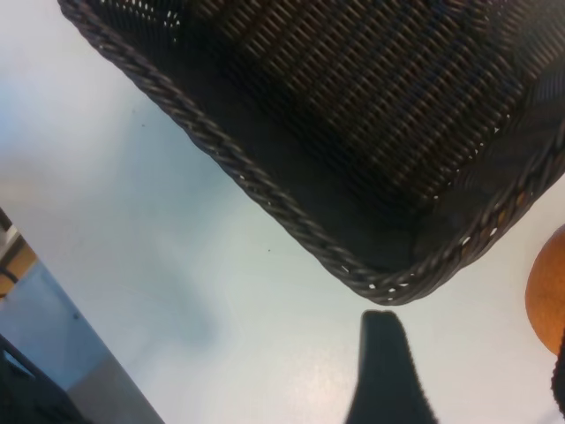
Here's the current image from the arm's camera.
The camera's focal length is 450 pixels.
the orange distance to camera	9.6 inches.
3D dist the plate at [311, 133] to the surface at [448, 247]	Not in frame.
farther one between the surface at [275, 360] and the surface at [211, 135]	The surface at [275, 360].
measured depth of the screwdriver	Not found.
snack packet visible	No.
